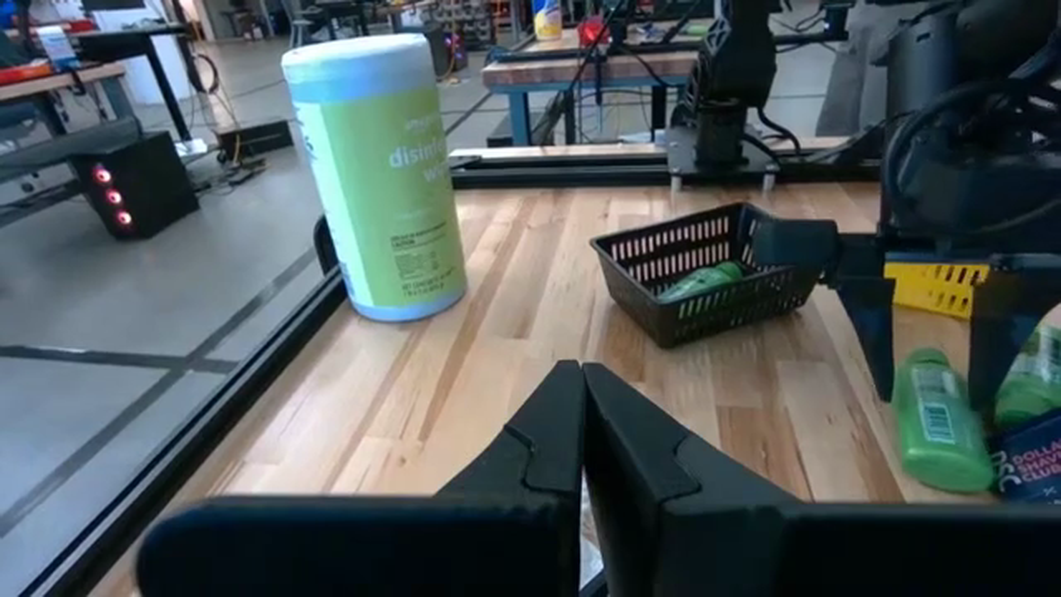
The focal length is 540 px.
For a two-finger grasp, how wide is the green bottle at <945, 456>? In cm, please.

roughly 4.2 centimeters

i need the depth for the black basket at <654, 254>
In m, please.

The depth is 0.458 meters.

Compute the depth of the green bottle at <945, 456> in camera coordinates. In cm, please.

The camera is 26.6 centimeters from the green bottle at <945, 456>.

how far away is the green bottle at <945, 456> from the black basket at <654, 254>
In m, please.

It comes to 0.249 meters.

